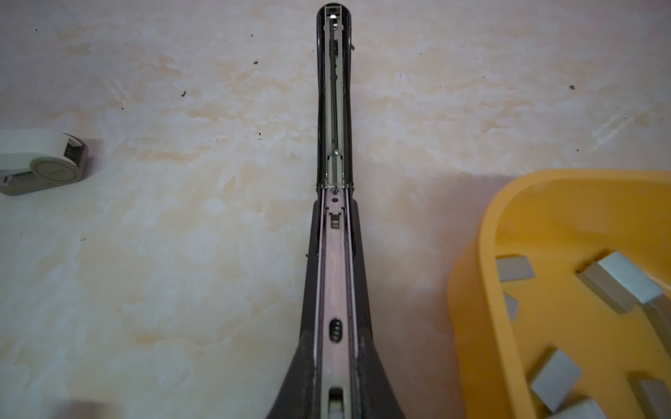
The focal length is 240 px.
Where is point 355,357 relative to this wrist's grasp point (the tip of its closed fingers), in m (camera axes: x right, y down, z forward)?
(0.008, -0.009, -0.023)

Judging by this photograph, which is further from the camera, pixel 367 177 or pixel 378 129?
pixel 378 129

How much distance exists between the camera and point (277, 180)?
7.37 inches

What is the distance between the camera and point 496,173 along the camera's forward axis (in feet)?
0.620

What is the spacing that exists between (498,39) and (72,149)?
438 mm

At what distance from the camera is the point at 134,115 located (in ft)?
0.735

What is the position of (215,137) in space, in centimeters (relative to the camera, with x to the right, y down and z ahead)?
(-10.5, -6.0, 20.9)

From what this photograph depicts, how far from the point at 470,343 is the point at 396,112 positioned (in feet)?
0.609

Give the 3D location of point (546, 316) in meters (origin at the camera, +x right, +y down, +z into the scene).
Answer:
(0.124, 0.058, 0.136)

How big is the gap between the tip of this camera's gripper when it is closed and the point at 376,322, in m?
0.053

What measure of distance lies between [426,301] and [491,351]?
6.3cm

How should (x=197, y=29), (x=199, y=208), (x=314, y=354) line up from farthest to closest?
(x=197, y=29) > (x=199, y=208) > (x=314, y=354)

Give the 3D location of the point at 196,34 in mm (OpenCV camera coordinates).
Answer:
(-171, -205, 292)

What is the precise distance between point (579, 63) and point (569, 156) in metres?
0.144

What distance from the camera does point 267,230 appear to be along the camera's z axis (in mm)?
167

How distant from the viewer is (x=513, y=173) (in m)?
0.189

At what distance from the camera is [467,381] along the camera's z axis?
0.362 ft

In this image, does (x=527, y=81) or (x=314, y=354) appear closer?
(x=314, y=354)

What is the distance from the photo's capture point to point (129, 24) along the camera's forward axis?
303mm

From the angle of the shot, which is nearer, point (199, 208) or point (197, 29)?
point (199, 208)

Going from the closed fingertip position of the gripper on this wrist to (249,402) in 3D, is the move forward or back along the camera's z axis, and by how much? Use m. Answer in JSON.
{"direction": "forward", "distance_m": 0.027}

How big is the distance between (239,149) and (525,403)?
0.713ft

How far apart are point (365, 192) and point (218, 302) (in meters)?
0.122

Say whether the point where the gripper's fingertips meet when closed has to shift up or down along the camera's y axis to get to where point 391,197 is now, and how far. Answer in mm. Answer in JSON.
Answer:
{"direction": "up", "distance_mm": 59}

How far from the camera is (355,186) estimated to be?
0.603 feet

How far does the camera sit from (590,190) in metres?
0.108

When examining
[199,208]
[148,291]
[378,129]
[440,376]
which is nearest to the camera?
[440,376]
